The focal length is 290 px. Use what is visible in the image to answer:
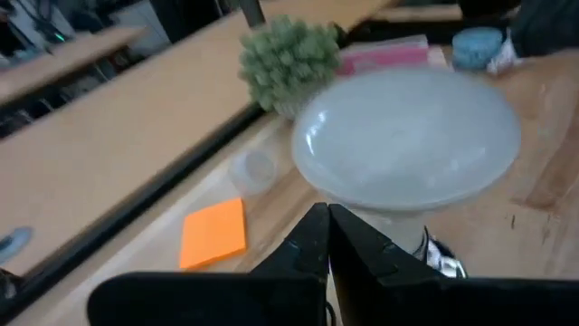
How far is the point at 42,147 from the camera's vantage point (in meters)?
0.726

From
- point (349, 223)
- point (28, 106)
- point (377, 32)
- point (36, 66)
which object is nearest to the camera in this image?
point (349, 223)

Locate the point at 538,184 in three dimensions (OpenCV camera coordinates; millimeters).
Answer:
(226, 17, 266)

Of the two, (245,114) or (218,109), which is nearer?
(245,114)

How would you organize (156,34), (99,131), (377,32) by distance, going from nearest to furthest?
1. (377,32)
2. (99,131)
3. (156,34)

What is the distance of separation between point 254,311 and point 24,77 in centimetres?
256.1

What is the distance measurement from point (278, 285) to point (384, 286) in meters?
0.028

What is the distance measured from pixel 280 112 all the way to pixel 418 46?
23.6 centimetres

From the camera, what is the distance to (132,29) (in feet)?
6.683

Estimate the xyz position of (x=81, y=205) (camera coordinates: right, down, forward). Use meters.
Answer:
(-0.342, 0.064, 0.471)

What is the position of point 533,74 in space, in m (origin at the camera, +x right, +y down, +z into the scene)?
(0.315, -0.119, 0.378)

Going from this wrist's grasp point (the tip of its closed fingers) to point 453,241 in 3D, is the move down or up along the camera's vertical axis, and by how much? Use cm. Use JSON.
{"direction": "down", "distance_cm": 4.6}

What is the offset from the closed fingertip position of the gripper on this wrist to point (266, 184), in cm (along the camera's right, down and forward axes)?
(-4.1, 0.3, 24.4)

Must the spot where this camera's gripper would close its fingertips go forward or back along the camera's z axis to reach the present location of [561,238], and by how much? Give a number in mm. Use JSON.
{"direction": "forward", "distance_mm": 118}

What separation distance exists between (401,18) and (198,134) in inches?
19.68

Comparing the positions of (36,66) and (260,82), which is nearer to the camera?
(260,82)

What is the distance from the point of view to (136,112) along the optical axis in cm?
70.8

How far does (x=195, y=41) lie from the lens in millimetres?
1085

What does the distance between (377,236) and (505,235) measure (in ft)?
0.754

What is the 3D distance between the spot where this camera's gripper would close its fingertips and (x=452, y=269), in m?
0.173

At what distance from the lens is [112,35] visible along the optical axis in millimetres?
2091

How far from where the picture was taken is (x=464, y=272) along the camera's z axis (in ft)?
0.745

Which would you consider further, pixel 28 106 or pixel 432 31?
pixel 28 106

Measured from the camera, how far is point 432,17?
1.922 ft

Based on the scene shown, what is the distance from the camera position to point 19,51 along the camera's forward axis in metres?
2.518

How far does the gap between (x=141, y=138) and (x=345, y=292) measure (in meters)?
0.612

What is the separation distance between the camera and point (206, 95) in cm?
66.2
